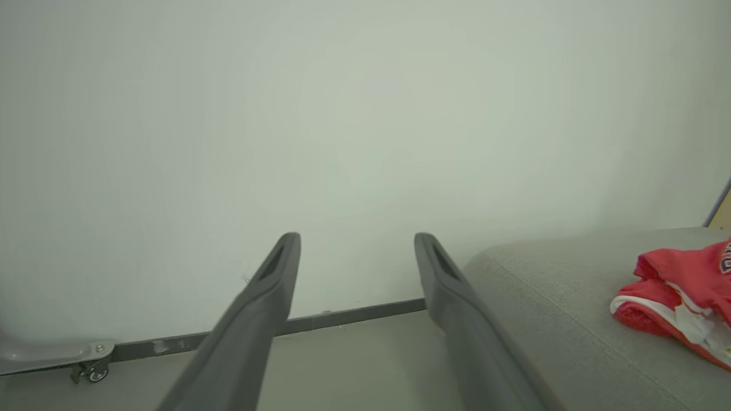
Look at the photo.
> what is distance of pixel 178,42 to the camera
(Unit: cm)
That's 48.1 centimetres.
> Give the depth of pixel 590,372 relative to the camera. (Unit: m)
I'd say 0.374 metres.
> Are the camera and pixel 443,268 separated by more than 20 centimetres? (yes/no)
no
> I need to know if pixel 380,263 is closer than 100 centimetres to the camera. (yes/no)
yes
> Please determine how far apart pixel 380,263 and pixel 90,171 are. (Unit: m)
Somewhere around 0.652 metres.
